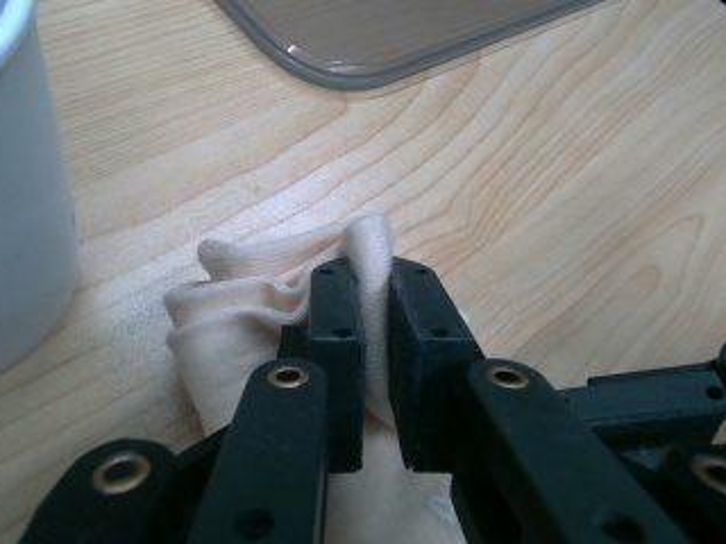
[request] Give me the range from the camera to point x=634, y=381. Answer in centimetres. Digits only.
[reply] 9.5
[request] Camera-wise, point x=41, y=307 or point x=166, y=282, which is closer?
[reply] point x=41, y=307
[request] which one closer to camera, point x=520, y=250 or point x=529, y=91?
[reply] point x=520, y=250
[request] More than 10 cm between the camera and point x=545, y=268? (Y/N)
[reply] Y
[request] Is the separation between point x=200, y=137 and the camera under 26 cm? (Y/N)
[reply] Y
